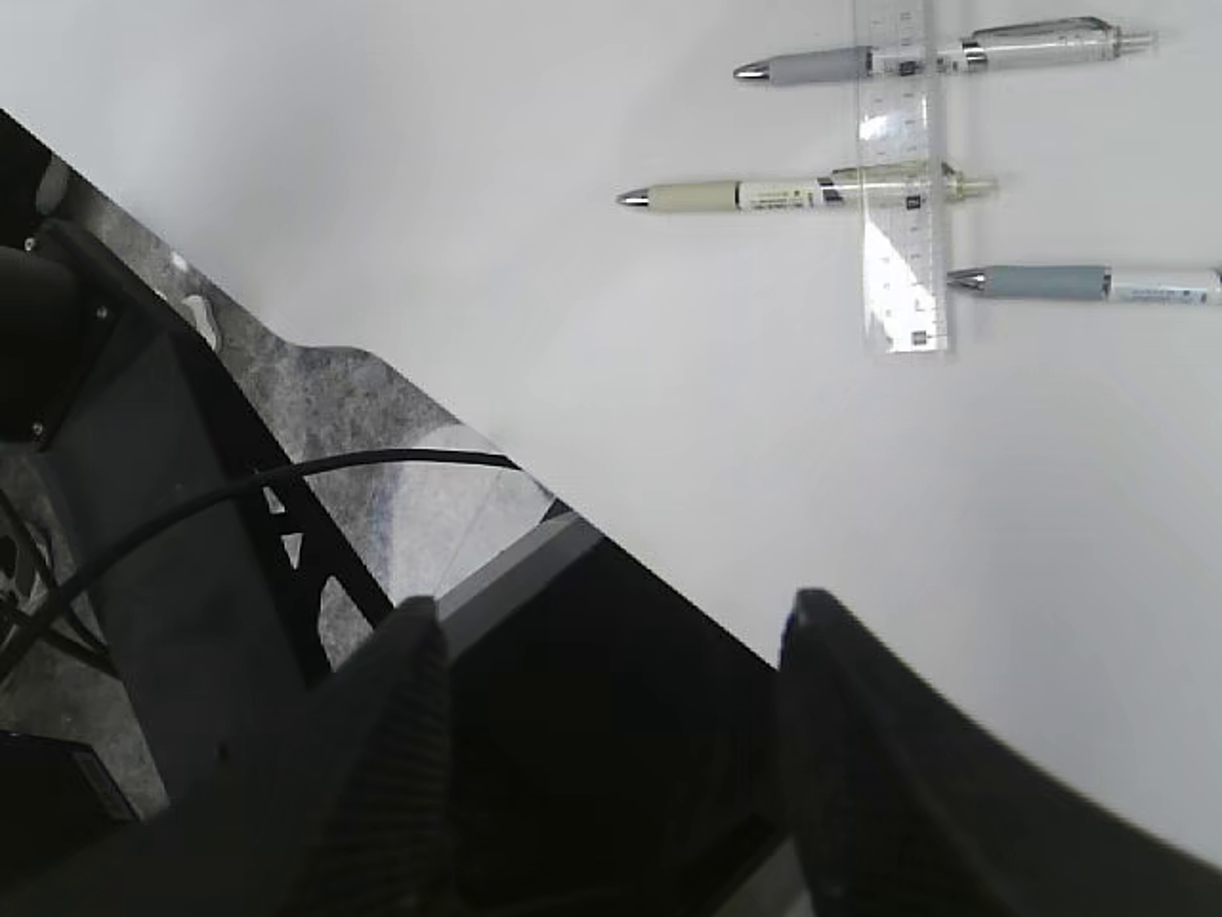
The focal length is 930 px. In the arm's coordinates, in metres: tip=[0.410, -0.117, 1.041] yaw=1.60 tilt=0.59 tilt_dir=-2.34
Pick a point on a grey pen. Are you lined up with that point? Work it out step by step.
Grey pen: pixel (1083, 39)
Where the gripper would land: (881, 480)
Offset right in the image ≈ 0.068 m
Offset up in the image ≈ 0.156 m
Image right, in the arm's axes = (cos(yaw), sin(yaw)) = (cos(1.60), sin(1.60)) = (-0.029, 1.000)
Image up, in the arm's axes = (-sin(yaw), cos(yaw)) = (-1.000, -0.029)
Move = offset right × image right + offset up × image up = 0.068 × (-0.029, 1.000) + 0.156 × (-1.000, -0.029) = (-0.158, 0.063) m
Target = tip + move = (0.410, -0.117) + (-0.158, 0.063) = (0.252, -0.054) m
Distance to move = √((-0.158)² + 0.063²) = 0.170 m
Lined up (within 0.02 m)? 0.170 ≥ 0.02, so no
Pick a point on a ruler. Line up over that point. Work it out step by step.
Ruler: pixel (902, 132)
Where the gripper would land: (881, 480)
Offset right in the image ≈ 0.007 m
Offset up in the image ≈ 0.132 m
Image right, in the arm's axes = (cos(yaw), sin(yaw)) = (cos(1.60), sin(1.60)) = (-0.029, 1.000)
Image up, in the arm's axes = (-sin(yaw), cos(yaw)) = (-1.000, -0.029)
Move = offset right × image right + offset up × image up = 0.007 × (-0.029, 1.000) + 0.132 × (-1.000, -0.029) = (-0.132, 0.003) m
Target = tip + move = (0.410, -0.117) + (-0.132, 0.003) = (0.278, -0.114) m
Distance to move = √((-0.132)² + 0.003²) = 0.132 m
Lined up to begin with (within 0.02 m)? 0.132 ≥ 0.02, so no
